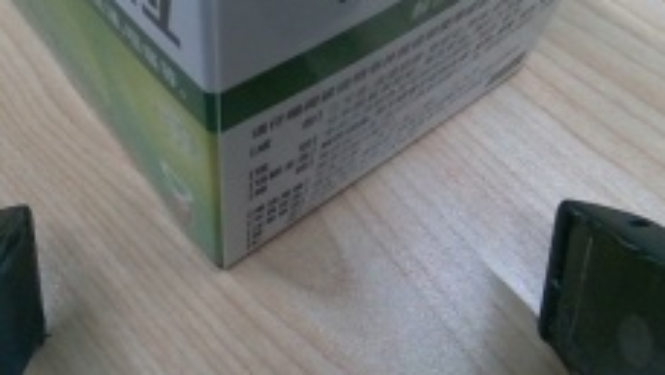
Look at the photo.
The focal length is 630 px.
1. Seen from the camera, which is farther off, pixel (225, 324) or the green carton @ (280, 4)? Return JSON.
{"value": "pixel (225, 324)"}
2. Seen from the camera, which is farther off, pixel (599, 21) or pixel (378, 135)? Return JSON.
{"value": "pixel (599, 21)"}
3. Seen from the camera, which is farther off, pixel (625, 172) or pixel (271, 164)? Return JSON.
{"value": "pixel (625, 172)"}
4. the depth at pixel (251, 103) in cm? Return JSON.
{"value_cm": 7.0}
